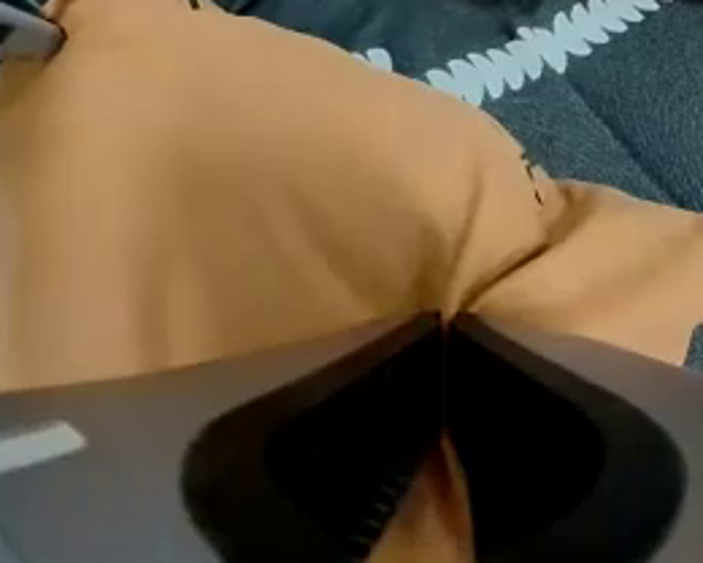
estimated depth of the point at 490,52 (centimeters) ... 26
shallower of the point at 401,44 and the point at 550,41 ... point at 550,41
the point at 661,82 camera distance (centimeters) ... 21
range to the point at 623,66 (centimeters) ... 22
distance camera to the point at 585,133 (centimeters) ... 23
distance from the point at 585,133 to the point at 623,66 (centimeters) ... 7
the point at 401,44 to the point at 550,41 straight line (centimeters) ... 12
